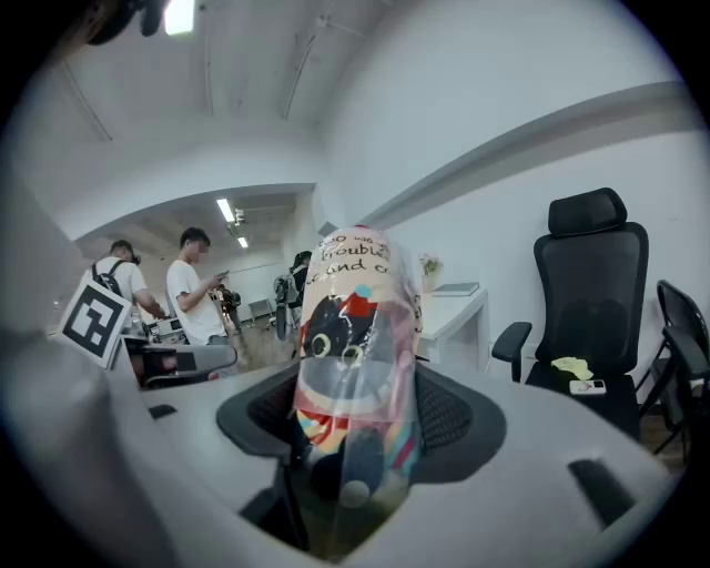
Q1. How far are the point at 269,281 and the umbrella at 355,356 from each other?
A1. 631.1 cm

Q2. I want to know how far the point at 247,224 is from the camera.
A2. 385.6 cm

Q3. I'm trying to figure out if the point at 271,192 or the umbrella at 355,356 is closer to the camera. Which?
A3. the umbrella at 355,356

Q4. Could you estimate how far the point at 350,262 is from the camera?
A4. 8.9 cm

